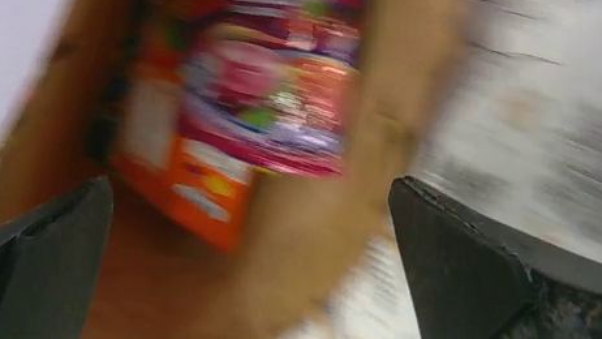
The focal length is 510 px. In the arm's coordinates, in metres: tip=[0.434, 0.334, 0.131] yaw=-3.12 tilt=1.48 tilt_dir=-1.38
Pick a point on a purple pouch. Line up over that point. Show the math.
Purple pouch: at (275, 61)
Spot straight below the gripper: (517, 244)
Error right in the picture ≈ -0.093 m
Error up in the picture ≈ 0.128 m
Picture right, in the arm's axes = (cos(yaw), sin(yaw)) = (cos(-3.12), sin(-3.12)) = (-1.000, -0.022)
Picture up, in the arm's axes = (-sin(yaw), cos(yaw)) = (0.022, -1.000)
Move = error right × picture right + error up × picture up = -0.093 × (-1.000, -0.022) + 0.128 × (0.022, -1.000) = (0.096, -0.126) m
Goal = tip + move = (0.434, 0.334) + (0.096, -0.126) = (0.530, 0.208) m
Distance to move = √(0.096² + (-0.126)²) = 0.158 m
Lined up to begin with (within 0.02 m)? 0.158 ≥ 0.02, so no
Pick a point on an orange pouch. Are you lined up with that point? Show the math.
Orange pouch: at (173, 149)
Spot straight below the gripper: (517, 244)
Error right in the picture ≈ -0.217 m
Error up in the picture ≈ 0.119 m
Picture right, in the arm's axes = (cos(yaw), sin(yaw)) = (cos(-3.12), sin(-3.12)) = (-1.000, -0.022)
Picture up, in the arm's axes = (-sin(yaw), cos(yaw)) = (0.022, -1.000)
Move = error right × picture right + error up × picture up = -0.217 × (-1.000, -0.022) + 0.119 × (0.022, -1.000) = (0.220, -0.114) m
Goal = tip + move = (0.434, 0.334) + (0.220, -0.114) = (0.654, 0.220) m
Distance to move = √(0.220² + (-0.114)²) = 0.248 m
Lined up (within 0.02 m)? 0.248 ≥ 0.02, so no
